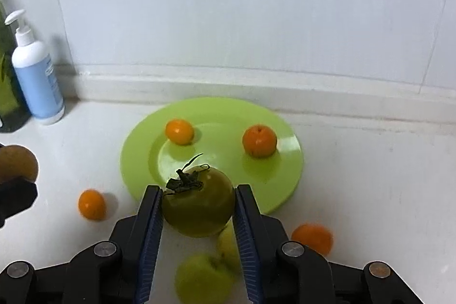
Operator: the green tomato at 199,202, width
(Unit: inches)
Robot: It's about 1.1 in across.
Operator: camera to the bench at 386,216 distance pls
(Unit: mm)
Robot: Close to 275 mm.
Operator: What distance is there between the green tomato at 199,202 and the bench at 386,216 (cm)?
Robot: About 28.9 cm, straight-line.
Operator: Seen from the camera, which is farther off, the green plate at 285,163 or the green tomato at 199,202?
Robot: The green plate, I'd say.
